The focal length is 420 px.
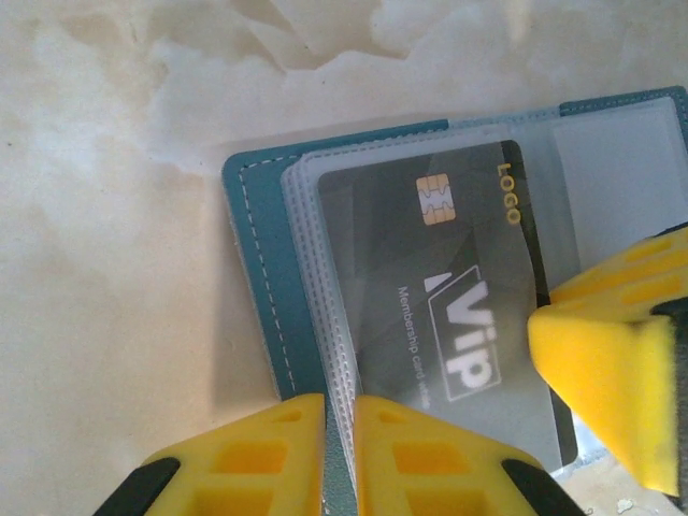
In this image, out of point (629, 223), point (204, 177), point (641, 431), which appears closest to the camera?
point (641, 431)

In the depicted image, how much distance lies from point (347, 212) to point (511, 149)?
0.048 metres

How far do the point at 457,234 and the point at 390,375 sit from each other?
0.121 feet

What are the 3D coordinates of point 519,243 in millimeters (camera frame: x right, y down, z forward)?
(47, -5, 108)

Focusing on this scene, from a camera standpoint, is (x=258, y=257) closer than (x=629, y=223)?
Yes

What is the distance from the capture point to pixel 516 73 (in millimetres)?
127

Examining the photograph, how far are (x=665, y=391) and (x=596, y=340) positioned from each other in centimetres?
1.3

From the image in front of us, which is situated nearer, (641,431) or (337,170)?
(641,431)

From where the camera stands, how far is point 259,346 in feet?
0.315

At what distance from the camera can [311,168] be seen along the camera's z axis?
0.093 metres

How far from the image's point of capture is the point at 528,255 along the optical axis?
4.29 inches

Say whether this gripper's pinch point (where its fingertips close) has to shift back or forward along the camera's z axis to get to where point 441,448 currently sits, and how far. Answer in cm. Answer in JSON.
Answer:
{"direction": "back", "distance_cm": 2.3}

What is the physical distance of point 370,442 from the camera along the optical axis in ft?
0.227

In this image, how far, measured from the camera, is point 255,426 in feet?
0.245

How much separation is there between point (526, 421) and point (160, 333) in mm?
90

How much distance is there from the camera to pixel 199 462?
0.063 metres

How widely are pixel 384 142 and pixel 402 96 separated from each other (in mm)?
21

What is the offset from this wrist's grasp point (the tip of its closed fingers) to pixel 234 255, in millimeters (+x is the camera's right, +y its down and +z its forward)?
(-24, -36, 2)

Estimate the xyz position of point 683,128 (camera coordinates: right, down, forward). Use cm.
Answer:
(11.8, -4.5, 14.3)

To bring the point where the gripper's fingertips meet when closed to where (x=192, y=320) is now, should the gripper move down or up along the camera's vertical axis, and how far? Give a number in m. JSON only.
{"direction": "up", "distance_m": 0.021}

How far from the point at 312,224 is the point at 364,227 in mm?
12

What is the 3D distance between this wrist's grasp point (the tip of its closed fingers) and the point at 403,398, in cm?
1.5

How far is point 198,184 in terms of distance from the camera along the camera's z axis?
9.4cm

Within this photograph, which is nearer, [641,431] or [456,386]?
[641,431]

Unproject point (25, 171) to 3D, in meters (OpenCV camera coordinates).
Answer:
(-0.062, -0.018, 0.083)

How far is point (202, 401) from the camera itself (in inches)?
3.58

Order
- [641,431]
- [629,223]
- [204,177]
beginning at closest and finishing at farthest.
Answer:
[641,431] < [204,177] < [629,223]
